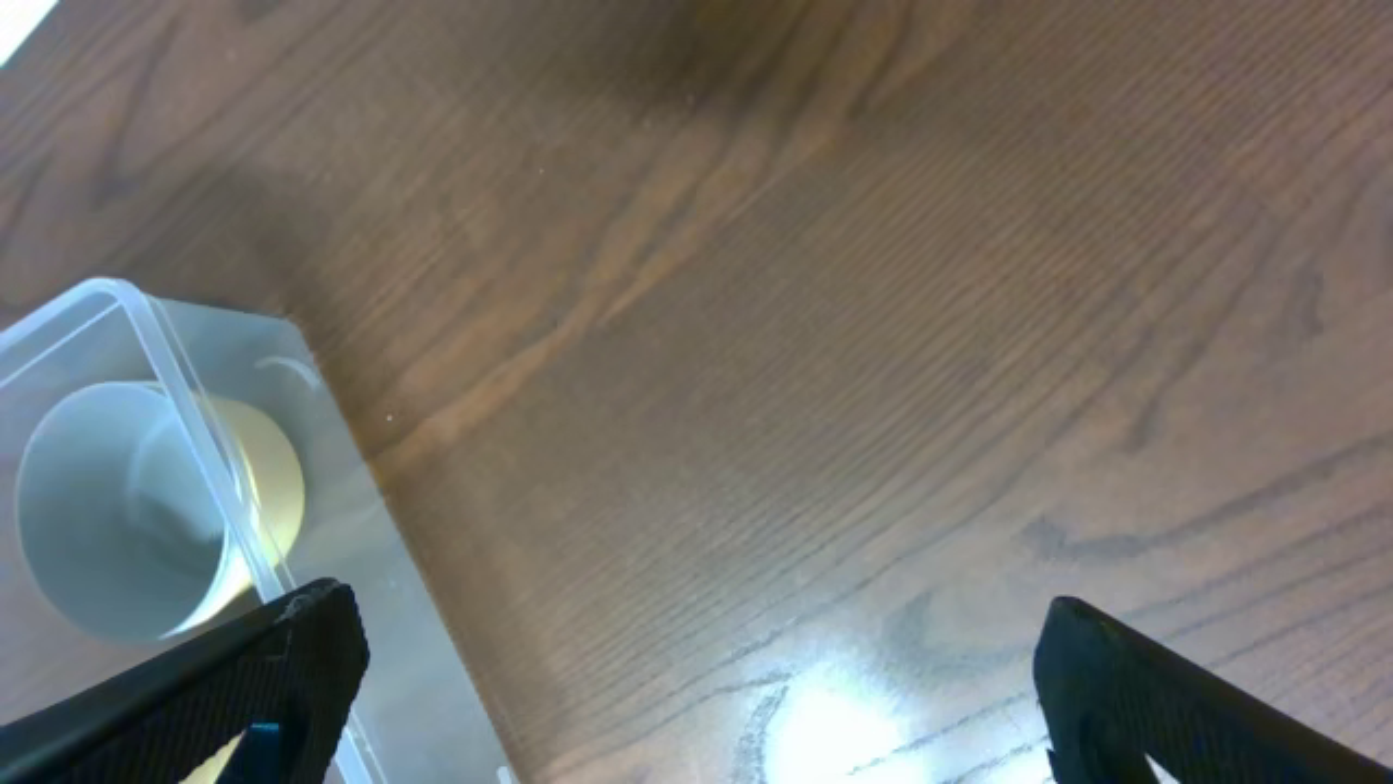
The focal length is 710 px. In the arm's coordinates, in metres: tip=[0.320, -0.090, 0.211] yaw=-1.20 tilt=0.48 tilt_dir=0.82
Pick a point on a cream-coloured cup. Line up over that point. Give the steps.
Cream-coloured cup: pixel (133, 556)
Where the gripper would land: (804, 466)
Offset right in the picture ≈ -0.333 m
Offset up in the picture ≈ -0.051 m
Picture right, in the arm's axes = (cos(yaw), sin(yaw)) = (cos(-1.20), sin(-1.20)) = (0.362, -0.932)
Picture up, in the arm's axes = (-sin(yaw), cos(yaw)) = (0.932, 0.362)
Move = offset right × picture right + offset up × picture up = -0.333 × (0.362, -0.932) + (-0.051) × (0.932, 0.362) = (-0.168, 0.292) m
New position = tip + move = (0.320, -0.090) + (-0.168, 0.292) = (0.152, 0.202) m
Length of the move = √((-0.168)² + 0.292²) = 0.337 m
Lined up before the move (within 0.02 m)? 0.337 ≥ 0.02, so no
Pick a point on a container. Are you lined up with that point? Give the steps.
Container: pixel (109, 334)
Where the gripper would land: (804, 466)
Offset right in the picture ≈ -0.292 m
Offset up in the picture ≈ 0.057 m
Picture right, in the arm's axes = (cos(yaw), sin(yaw)) = (cos(-1.20), sin(-1.20)) = (0.362, -0.932)
Picture up, in the arm's axes = (-sin(yaw), cos(yaw)) = (0.932, 0.362)
Move = offset right × picture right + offset up × picture up = -0.292 × (0.362, -0.932) + 0.057 × (0.932, 0.362) = (-0.053, 0.293) m
New position = tip + move = (0.320, -0.090) + (-0.053, 0.293) = (0.267, 0.203) m
Length of the move = √((-0.053)² + 0.293²) = 0.298 m
Lined up (within 0.02 m)? 0.298 ≥ 0.02, so no
